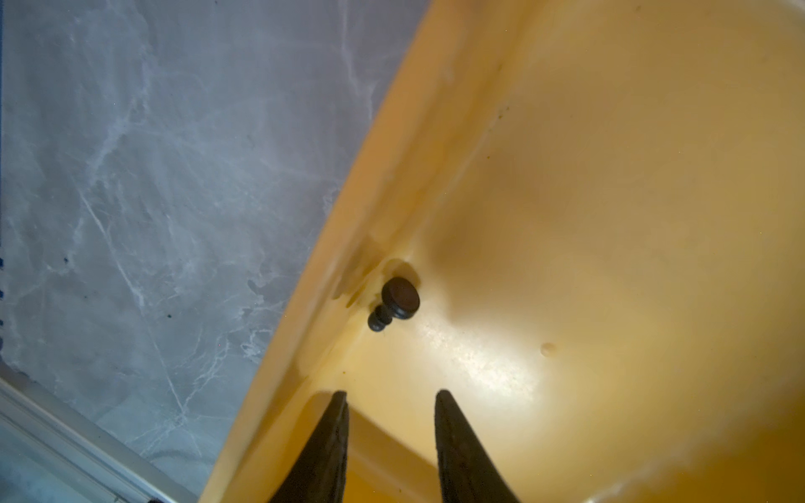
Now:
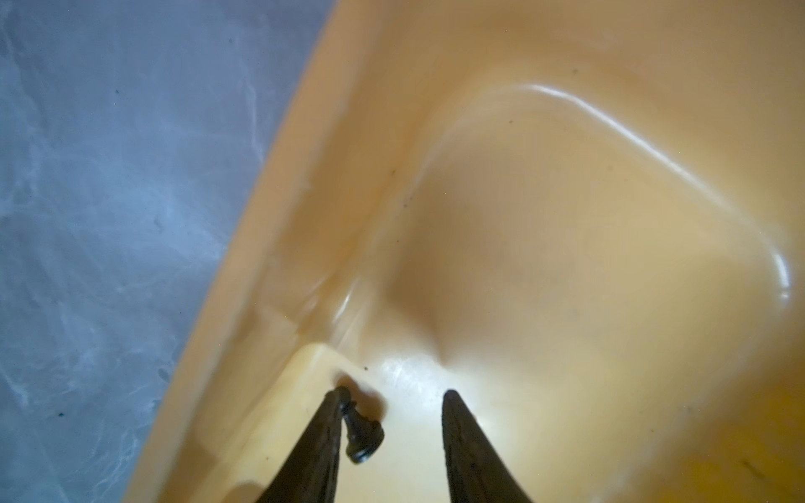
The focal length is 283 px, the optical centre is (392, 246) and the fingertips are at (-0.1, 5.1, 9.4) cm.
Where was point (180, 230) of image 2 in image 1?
[270, 145]
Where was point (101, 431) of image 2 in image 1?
[200, 333]
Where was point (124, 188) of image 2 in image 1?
[222, 104]
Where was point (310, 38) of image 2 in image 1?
out of view
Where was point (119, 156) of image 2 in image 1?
[218, 69]
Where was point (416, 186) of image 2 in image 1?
[516, 93]
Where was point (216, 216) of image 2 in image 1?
[303, 131]
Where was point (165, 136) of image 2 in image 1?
[259, 47]
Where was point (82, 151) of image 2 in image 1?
[185, 67]
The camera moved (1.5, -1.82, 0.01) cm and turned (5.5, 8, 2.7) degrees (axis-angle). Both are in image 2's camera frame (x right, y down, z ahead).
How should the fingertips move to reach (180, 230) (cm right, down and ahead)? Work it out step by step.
Match in image 1: (270, 145)
Lens distortion: small, but non-square pixels can throw off triangulation
Estimated depth: about 10.5 cm
Right of the camera = (x - centre x) * depth / focal length = (180 - 392) * 10.5 / 283 = -7.9 cm
Down from the camera = (y - centre y) * depth / focal length = (230 - 246) * 10.5 / 283 = -0.6 cm
From the fingertips = (right, down, depth) - fingertips = (-7.9, -0.6, 10.5) - (-0.1, 5.1, 9.4) = (-7.8, -5.7, 1.1) cm
Between the fingers? no
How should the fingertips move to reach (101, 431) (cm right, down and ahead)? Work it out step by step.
Match in image 1: (200, 333)
Lens distortion: small, but non-square pixels can throw off triangulation
Estimated depth: about 13.2 cm
Right of the camera: about -13.6 cm
Down from the camera: about 8.1 cm
From the fingertips = (right, down, depth) - fingertips = (-13.6, 8.1, 13.2) - (-0.1, 5.1, 9.4) = (-13.5, 3.0, 3.8) cm
Between the fingers? no
